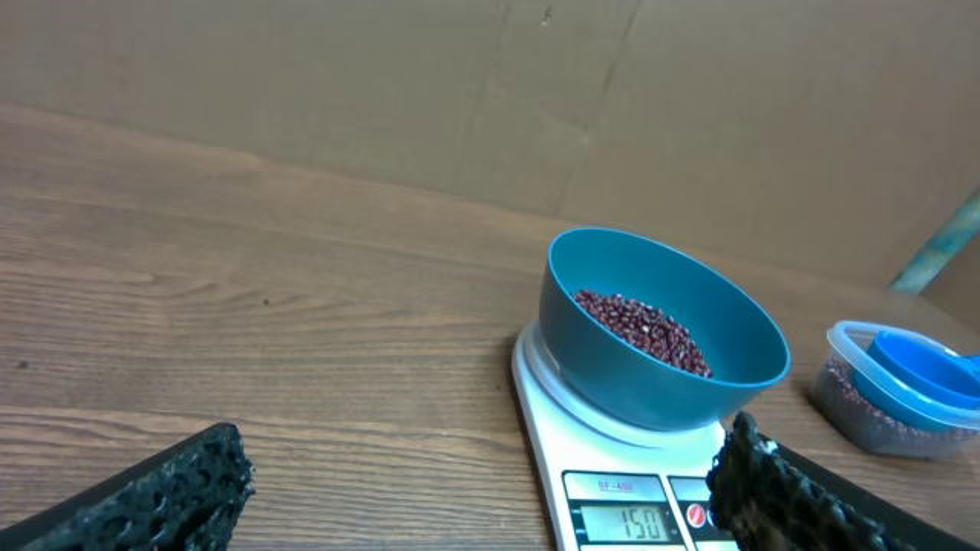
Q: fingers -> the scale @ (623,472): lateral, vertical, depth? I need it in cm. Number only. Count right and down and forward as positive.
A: (+8.1, +16.8, +14.8)
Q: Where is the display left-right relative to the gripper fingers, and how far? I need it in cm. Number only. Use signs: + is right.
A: +7.0
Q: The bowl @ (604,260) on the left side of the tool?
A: no
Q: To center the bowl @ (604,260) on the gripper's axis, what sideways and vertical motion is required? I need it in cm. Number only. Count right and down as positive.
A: (+9.1, +9.5)
